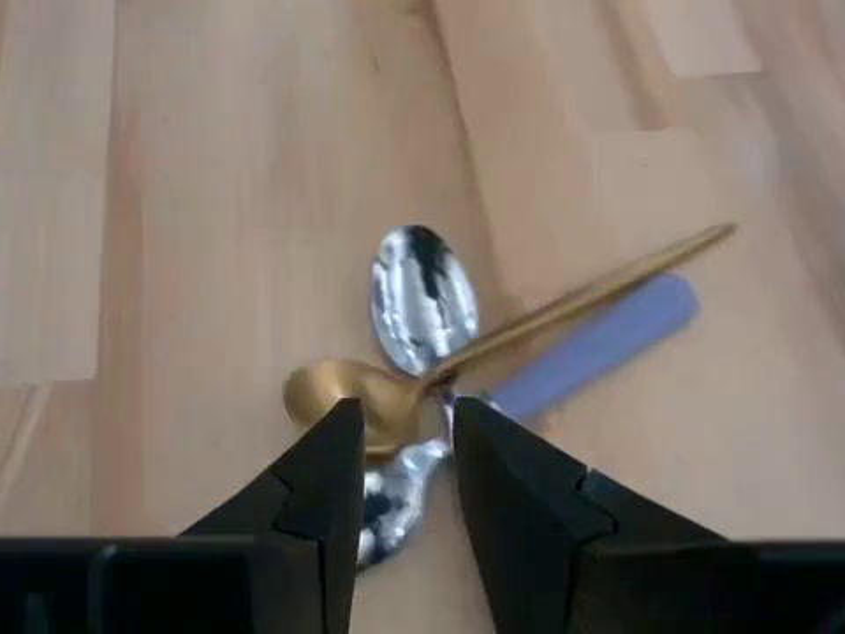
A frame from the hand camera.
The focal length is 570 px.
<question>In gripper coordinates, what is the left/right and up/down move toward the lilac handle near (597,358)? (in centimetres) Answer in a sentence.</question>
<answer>Aligning the claw with the lilac handle near (597,358) in the gripper's frame takes 6.7 cm to the right and 2.2 cm down.</answer>
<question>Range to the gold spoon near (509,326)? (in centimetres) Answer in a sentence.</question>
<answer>The distance between the lens and the gold spoon near (509,326) is 19.2 cm.</answer>
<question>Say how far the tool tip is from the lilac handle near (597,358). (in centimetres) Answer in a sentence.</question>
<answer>The straight-line distance between the gripper tips and the lilac handle near (597,358) is 10.4 cm.</answer>
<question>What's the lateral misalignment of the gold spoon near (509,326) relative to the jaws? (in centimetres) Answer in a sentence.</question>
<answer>Lining my fingers up with the gold spoon near (509,326) takes a sideways move of 3.9 cm to the right.</answer>
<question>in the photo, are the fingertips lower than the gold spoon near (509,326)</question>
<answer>Yes.</answer>
